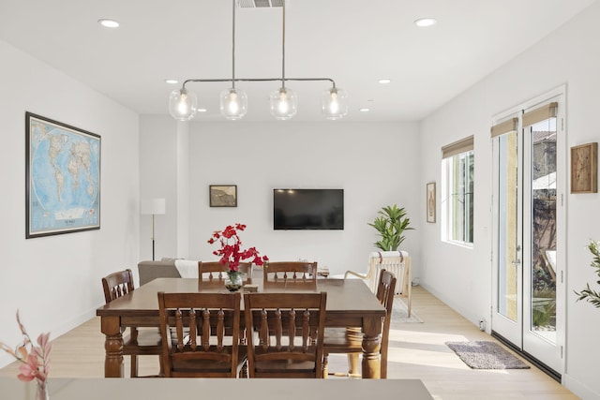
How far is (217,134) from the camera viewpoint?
8.94 metres

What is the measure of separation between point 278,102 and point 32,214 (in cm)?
306

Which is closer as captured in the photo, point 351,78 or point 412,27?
point 412,27

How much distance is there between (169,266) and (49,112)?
6.54ft

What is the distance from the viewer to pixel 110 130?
7.02 meters

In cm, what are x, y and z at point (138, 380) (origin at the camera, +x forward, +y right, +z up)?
(156, -48, -54)

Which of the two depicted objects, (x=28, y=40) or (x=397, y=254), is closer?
(x=28, y=40)

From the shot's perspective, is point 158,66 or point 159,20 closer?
point 159,20

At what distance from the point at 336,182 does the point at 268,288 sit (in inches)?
218

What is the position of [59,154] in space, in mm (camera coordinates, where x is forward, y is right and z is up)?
(5508, -2540, 485)

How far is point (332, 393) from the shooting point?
1.47m

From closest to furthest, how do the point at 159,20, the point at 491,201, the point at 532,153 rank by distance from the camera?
the point at 159,20 → the point at 532,153 → the point at 491,201

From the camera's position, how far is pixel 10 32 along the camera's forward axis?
4.25m

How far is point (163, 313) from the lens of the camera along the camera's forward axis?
2.62 meters

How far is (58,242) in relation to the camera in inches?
217

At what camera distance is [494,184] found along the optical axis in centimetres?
552

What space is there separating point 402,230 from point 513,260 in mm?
3602

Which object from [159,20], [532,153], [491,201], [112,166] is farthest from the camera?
[112,166]

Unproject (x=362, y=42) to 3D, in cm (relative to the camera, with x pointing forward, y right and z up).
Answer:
(453, 54, 137)

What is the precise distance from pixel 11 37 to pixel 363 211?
235 inches

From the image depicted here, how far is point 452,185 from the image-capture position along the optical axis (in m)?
7.43

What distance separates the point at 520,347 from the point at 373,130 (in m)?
4.93

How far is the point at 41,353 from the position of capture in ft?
3.59
